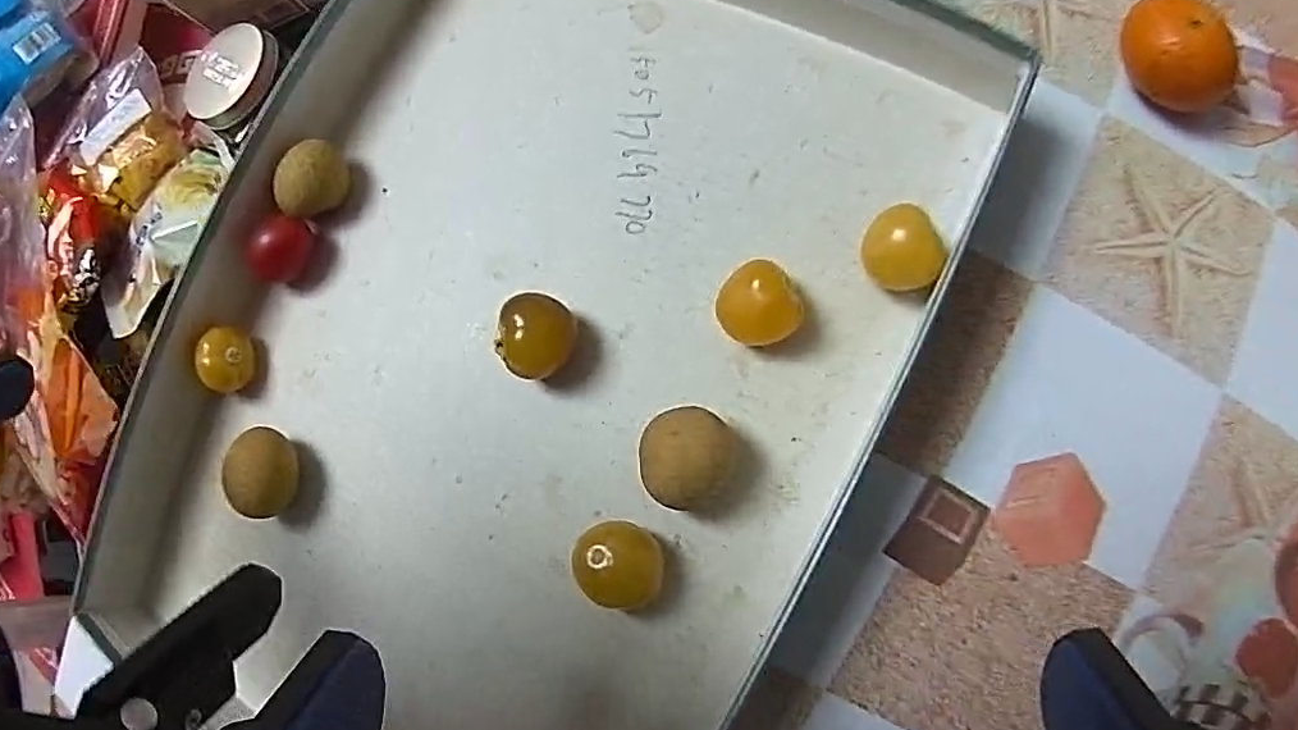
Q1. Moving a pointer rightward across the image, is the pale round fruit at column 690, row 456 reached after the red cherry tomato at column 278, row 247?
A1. yes

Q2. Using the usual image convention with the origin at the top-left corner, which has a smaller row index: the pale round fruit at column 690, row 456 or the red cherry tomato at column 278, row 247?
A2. the red cherry tomato

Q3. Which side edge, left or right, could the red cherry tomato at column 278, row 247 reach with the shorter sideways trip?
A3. left

